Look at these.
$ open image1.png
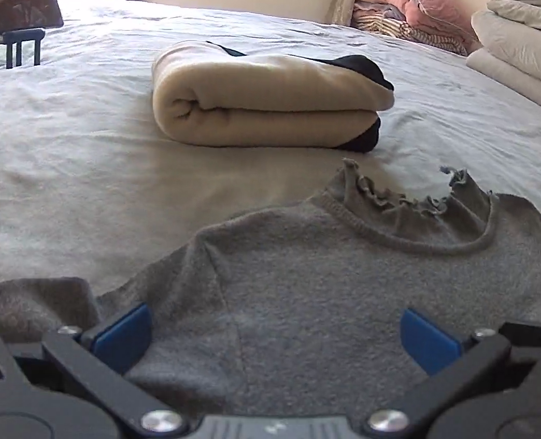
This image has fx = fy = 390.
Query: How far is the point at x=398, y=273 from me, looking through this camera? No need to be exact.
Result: 187 millimeters.
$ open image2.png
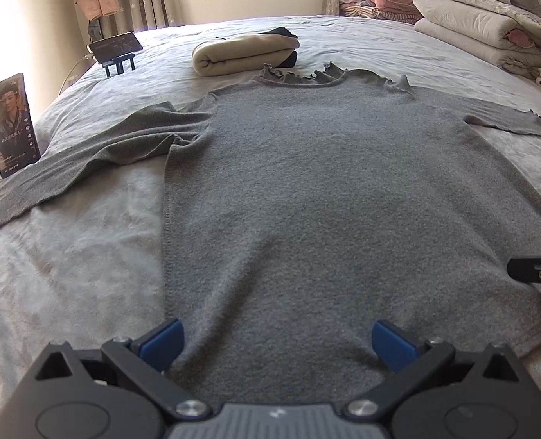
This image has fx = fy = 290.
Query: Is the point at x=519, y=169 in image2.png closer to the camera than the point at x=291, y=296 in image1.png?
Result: No.
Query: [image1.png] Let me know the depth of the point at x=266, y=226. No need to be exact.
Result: 199 millimeters.
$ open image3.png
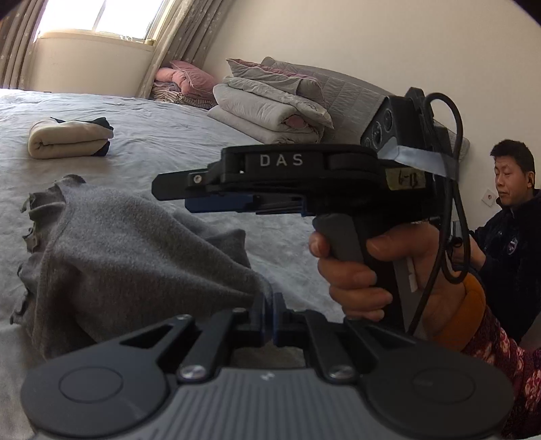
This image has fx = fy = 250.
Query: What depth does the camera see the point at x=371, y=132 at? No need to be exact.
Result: 177 millimeters.
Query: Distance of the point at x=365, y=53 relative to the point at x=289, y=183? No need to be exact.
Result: 1990 millimeters.
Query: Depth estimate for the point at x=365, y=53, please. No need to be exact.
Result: 1396 millimeters.
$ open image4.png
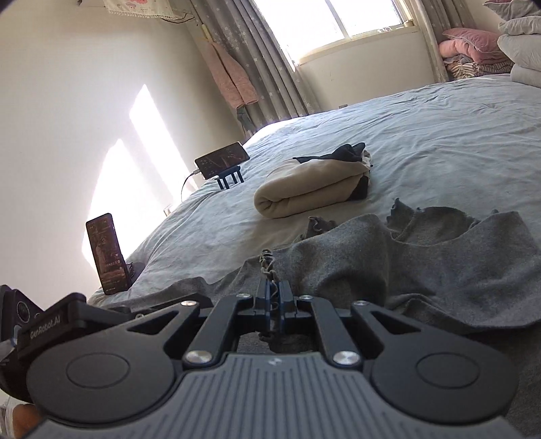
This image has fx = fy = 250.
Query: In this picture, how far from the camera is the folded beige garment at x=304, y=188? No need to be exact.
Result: 378 millimeters.
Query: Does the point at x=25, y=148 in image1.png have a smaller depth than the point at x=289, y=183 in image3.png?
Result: No.
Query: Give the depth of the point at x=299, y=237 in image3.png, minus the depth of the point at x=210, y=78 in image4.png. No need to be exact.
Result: -1693 millimeters.
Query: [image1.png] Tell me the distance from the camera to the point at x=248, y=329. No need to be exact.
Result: 145 millimeters.
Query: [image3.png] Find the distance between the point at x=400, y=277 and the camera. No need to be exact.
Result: 156 millimeters.
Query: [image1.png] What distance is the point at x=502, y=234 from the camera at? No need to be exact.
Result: 239 millimeters.
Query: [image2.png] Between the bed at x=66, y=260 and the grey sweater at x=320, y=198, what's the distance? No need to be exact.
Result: 200 millimeters.
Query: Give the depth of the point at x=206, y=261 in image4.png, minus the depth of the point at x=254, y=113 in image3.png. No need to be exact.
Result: -856 millimeters.
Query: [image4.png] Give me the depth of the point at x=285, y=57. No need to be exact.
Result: 1851 millimeters.
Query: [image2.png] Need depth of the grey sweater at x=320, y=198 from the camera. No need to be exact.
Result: 214 millimeters.
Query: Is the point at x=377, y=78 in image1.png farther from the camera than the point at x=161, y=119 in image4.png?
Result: No.
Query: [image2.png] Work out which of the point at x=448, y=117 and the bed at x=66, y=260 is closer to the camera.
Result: The bed at x=66, y=260.
